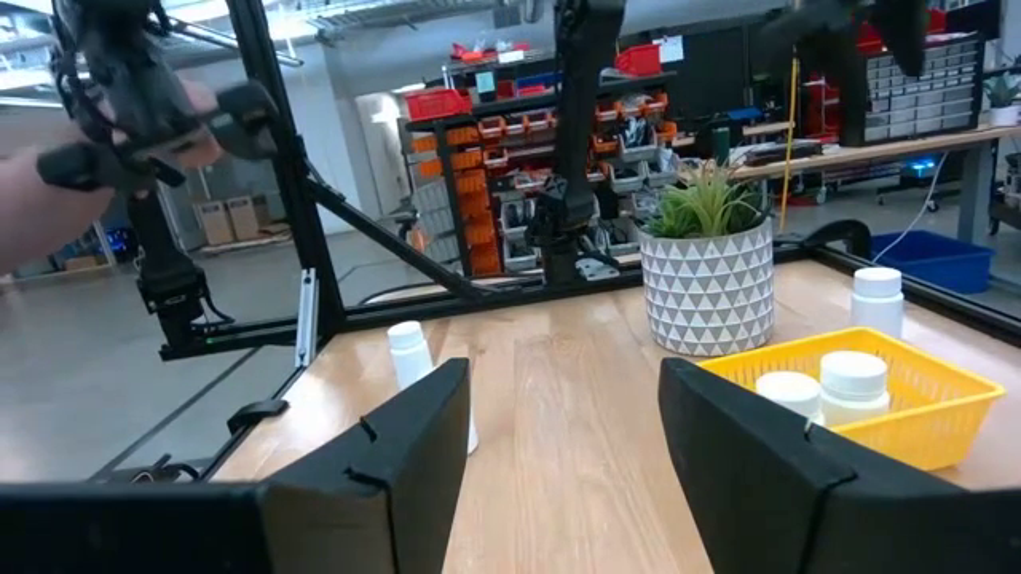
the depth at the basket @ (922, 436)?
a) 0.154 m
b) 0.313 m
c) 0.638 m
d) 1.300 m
b) 0.313 m
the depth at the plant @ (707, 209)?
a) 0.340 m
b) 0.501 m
b) 0.501 m
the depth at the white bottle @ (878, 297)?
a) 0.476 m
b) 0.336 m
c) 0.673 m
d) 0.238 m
a) 0.476 m
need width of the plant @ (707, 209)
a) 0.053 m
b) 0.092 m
b) 0.092 m
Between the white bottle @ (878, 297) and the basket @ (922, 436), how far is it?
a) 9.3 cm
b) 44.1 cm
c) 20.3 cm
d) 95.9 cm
c) 20.3 cm
